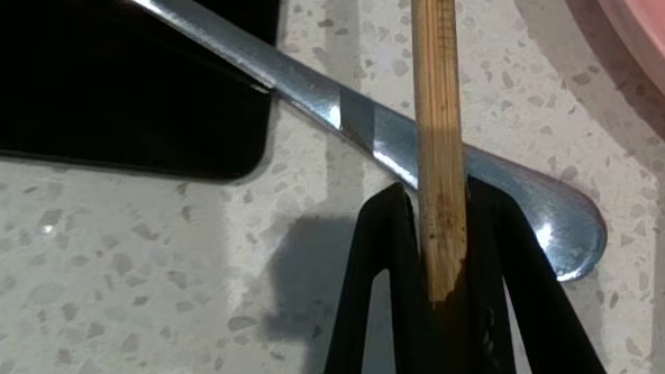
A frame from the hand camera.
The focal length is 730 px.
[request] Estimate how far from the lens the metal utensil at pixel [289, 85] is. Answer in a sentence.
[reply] I'd estimate 15.1 cm.
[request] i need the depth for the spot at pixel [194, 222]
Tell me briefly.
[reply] 14.8 cm, roughly.
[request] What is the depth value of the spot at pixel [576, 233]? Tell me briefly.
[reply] 15.5 cm, roughly.
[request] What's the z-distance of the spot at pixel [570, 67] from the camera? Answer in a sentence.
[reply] I'd say 17.2 cm.
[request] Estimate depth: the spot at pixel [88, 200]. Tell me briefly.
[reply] Approximately 14.7 cm.
